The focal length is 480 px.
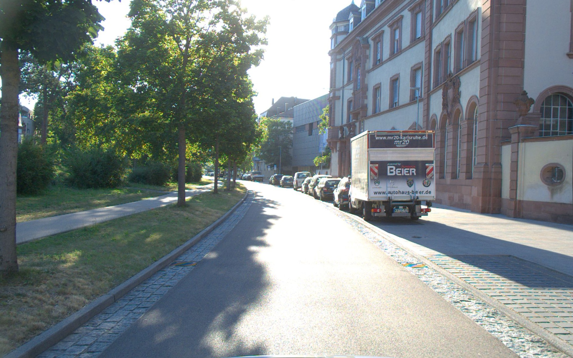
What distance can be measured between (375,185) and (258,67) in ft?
18.9

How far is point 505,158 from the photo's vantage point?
807 inches

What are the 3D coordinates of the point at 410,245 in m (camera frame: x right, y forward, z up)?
(2.79, 11.24, -1.56)

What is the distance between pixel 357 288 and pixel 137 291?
3092 millimetres

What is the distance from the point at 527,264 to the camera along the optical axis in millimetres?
8815

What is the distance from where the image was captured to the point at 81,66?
5.93m

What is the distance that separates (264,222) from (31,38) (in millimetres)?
11248

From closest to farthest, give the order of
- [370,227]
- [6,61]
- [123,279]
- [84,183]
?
[6,61]
[123,279]
[370,227]
[84,183]

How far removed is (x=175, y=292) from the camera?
6597 mm

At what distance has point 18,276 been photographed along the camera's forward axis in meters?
5.74

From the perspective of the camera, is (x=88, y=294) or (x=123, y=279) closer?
(x=88, y=294)

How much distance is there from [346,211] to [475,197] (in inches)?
231

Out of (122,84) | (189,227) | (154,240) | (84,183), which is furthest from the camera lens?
(84,183)

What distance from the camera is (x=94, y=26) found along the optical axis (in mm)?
5614

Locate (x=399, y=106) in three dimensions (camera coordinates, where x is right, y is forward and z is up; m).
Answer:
(8.41, 37.38, 5.14)

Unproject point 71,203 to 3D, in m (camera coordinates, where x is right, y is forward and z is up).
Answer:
(-8.42, 18.48, -0.99)

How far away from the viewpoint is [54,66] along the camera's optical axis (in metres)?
5.62

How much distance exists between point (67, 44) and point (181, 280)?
11.9 feet

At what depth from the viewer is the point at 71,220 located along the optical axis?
43.6ft

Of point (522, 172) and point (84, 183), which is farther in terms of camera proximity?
point (84, 183)

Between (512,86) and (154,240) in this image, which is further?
(512,86)

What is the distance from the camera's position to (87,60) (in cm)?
601

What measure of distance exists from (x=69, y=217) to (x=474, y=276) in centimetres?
1119
